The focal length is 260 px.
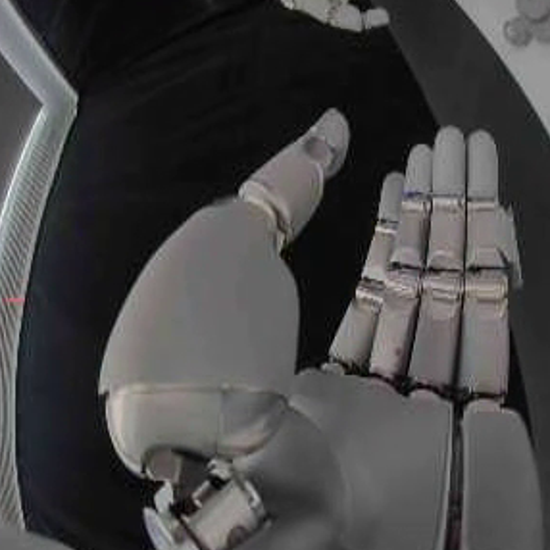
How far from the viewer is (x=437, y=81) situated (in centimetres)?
31.4

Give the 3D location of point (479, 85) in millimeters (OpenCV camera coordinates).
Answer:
(243, -176, 213)

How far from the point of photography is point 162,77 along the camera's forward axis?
123.4 cm

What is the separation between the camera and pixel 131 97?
1263mm

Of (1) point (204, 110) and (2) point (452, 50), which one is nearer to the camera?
(2) point (452, 50)

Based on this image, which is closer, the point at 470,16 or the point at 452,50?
the point at 470,16

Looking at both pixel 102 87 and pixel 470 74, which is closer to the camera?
pixel 470 74

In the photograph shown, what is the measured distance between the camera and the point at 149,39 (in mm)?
1323

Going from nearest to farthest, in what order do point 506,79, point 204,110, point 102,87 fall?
point 506,79 → point 204,110 → point 102,87

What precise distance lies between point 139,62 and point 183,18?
387 millimetres

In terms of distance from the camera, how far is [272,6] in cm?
121.0

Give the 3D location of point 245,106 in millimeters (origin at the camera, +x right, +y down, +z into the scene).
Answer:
(-134, -540, 970)

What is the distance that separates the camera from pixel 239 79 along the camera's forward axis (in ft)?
3.413

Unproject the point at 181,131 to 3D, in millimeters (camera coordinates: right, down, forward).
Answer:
(-416, -478, 1027)

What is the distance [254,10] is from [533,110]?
164.1 cm

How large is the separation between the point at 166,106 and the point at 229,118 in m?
0.419

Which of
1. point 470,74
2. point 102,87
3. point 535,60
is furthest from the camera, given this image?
point 102,87

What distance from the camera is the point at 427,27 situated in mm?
284

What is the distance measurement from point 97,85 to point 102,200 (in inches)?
39.43

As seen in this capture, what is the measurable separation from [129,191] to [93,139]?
607mm

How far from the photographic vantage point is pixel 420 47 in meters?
0.332

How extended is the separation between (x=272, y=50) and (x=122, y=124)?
85.9 cm

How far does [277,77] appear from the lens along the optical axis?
98.1 cm
